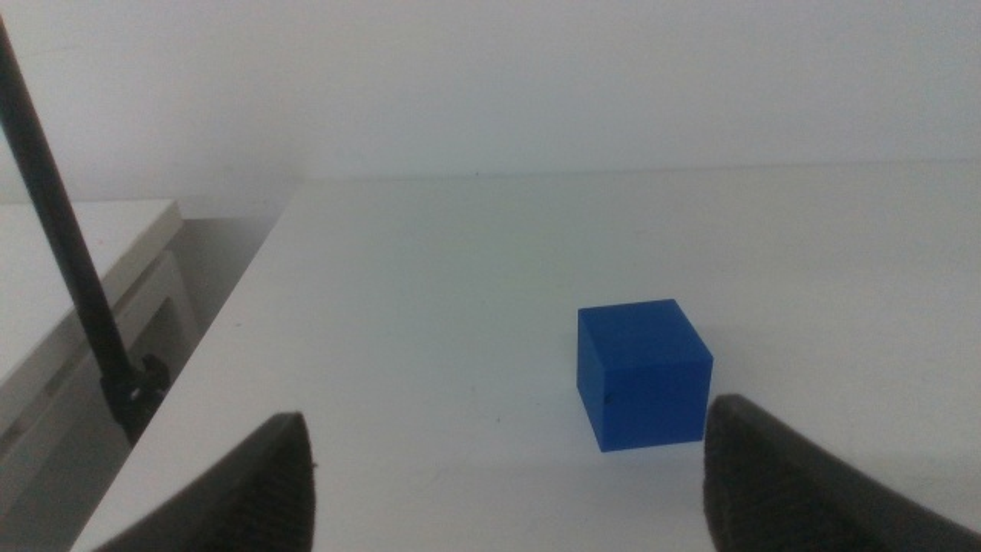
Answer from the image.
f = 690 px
Q: In normalised coordinates running from -1 at the left edge to +1 at the right edge, is the blue cube @ (x=646, y=358)'s horizontal coordinate positive or negative?
A: Positive.
Q: If an object sitting exactly at the photo's centre swapped places with the blue cube @ (x=646, y=358), which way would the blue cube @ (x=646, y=358) move, left or right?
A: Left.
